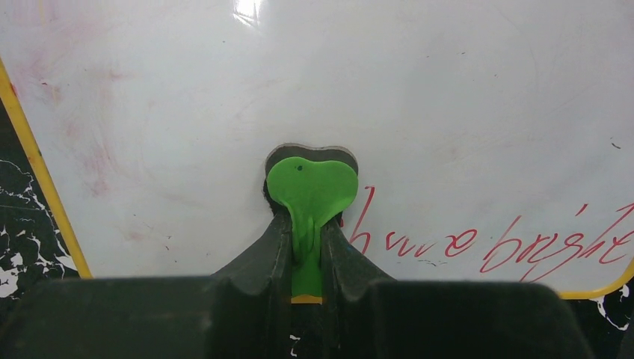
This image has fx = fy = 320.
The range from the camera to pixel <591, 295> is 7.2 inches.
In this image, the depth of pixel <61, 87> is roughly 5.0 inches.
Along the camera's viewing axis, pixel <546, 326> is 1.2 inches out.
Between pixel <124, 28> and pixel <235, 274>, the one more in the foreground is pixel <235, 274>.
